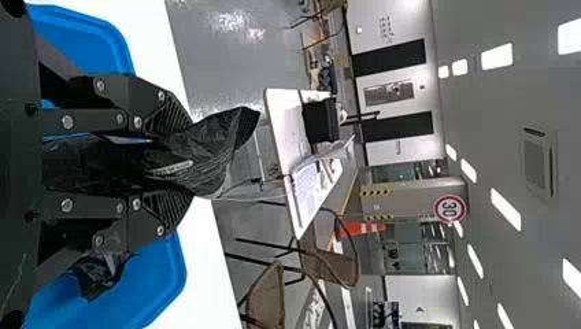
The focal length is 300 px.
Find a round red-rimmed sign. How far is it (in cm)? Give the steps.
Position in the image: (451, 209)
Edge pixels: (433, 209), (466, 209)
Apparent size = 466 - 433 = 33 px
Real size ≈ 47.5 cm
Depth = focal length · real size / apparent size = 300 · 47.5 / 33 = 431.8 cm
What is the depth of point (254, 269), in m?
2.22
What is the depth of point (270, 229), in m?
2.57
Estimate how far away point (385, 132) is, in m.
9.93
